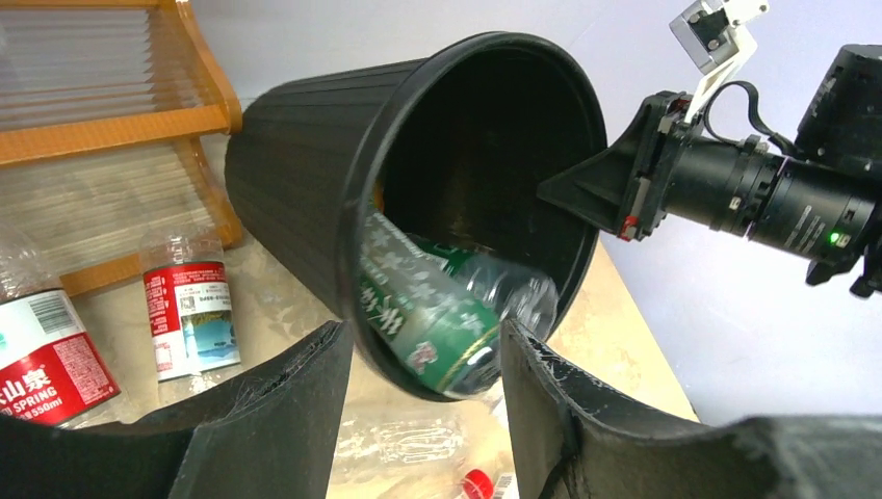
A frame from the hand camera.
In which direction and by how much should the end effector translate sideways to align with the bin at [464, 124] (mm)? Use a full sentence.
Relative to the jaws, the side-to-side position of the bin is 22 millimetres right.
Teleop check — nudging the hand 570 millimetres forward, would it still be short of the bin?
no
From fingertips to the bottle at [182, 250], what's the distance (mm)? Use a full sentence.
The bottle at [182, 250] lies roughly 308 millimetres from the fingertips.
